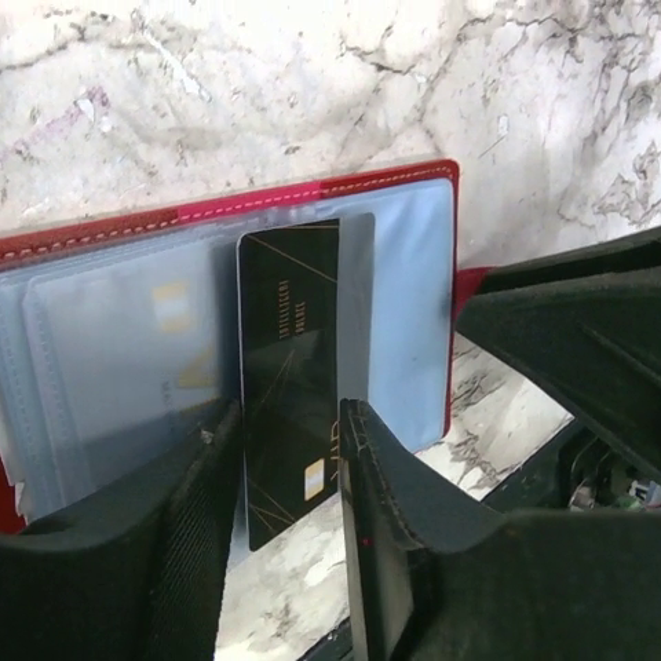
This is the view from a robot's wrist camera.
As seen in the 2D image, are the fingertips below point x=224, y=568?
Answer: No.
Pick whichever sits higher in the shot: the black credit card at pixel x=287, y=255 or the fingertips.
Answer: The black credit card at pixel x=287, y=255.
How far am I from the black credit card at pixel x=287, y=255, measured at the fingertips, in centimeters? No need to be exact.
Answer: 4cm.
